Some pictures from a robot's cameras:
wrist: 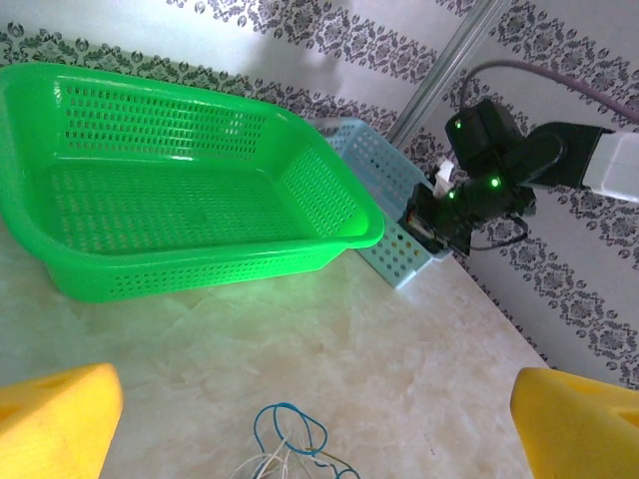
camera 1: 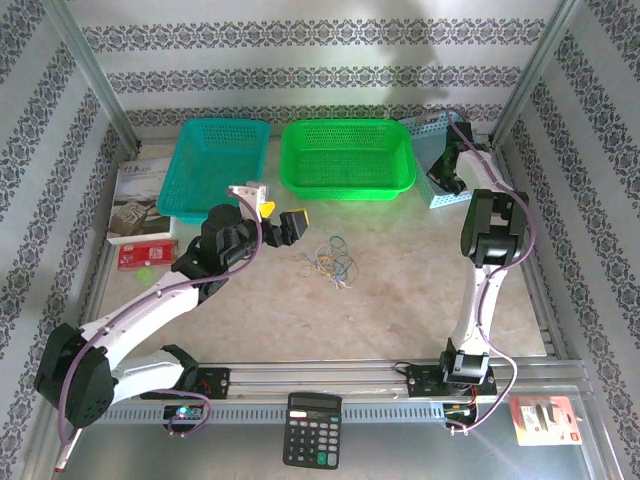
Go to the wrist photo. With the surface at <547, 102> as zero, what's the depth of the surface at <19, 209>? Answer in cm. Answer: -38.8 cm
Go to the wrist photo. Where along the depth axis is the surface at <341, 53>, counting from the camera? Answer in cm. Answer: 63.2 cm
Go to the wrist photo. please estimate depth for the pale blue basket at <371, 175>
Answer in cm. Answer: 73.1 cm
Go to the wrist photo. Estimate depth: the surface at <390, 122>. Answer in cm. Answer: 83.0 cm
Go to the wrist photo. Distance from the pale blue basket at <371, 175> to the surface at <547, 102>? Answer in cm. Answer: 31.3 cm
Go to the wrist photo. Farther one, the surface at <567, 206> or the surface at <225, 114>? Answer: the surface at <567, 206>
